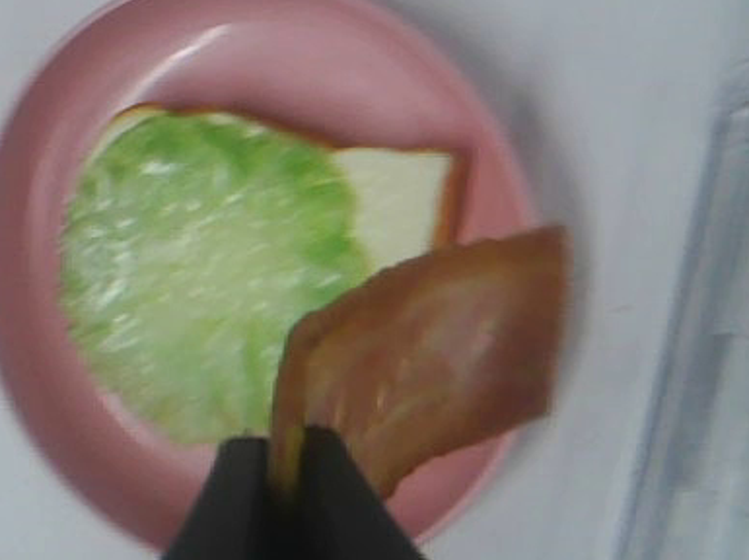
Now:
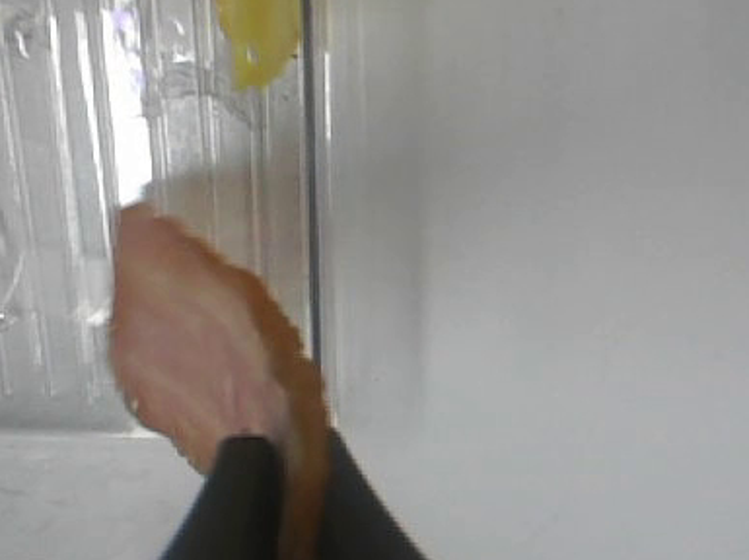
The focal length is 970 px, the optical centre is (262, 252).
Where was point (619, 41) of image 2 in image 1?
out of view
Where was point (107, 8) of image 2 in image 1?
out of view
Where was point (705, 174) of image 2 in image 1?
out of view
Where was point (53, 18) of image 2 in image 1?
out of view
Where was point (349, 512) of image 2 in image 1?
on the gripper
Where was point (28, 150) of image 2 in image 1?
out of view
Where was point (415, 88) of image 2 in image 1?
out of view
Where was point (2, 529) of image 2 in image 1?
out of view
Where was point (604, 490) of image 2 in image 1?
out of view
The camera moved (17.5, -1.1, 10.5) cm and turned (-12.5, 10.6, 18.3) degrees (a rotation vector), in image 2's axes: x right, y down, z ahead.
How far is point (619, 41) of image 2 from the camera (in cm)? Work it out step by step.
In image 1: out of view, so can't triangulate
Depth by eye: about 18.8 cm
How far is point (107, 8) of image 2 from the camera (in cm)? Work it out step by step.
In image 1: out of view, so can't triangulate
Depth by eye: about 20.1 cm
